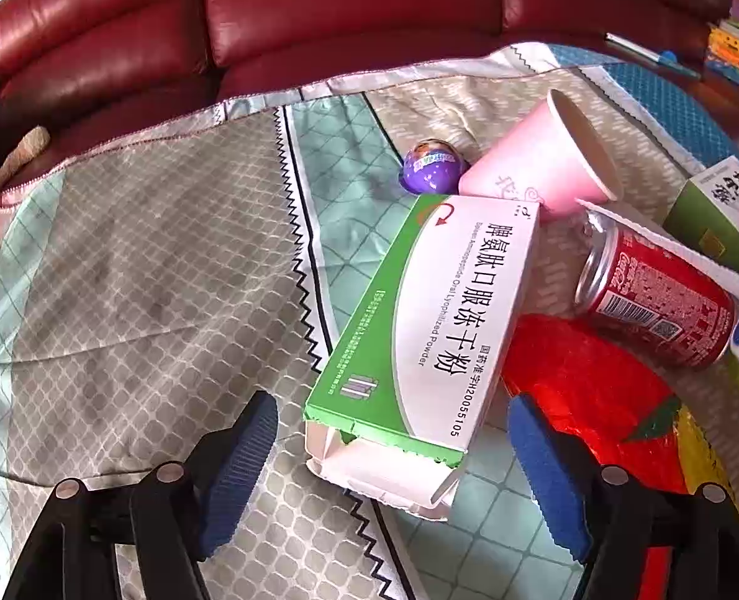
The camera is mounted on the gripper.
The z-distance from the camera to the green-and-white box at pixel (438, 327) is 0.15 m.
In this photo, of the point at (582, 292) and the point at (251, 143), the one closer to the camera is the point at (582, 292).
From where the picture was taken, the point at (255, 139) is about 0.32 m away.
Out of the point at (554, 522) and the point at (289, 455), closest to the camera is the point at (554, 522).
The depth of the point at (202, 426) is 0.17 m.
Measured point to point, the point at (554, 522) and the green-and-white box at pixel (438, 327) are 0.09 m apart.
The depth of the point at (193, 15) is 0.60 m.
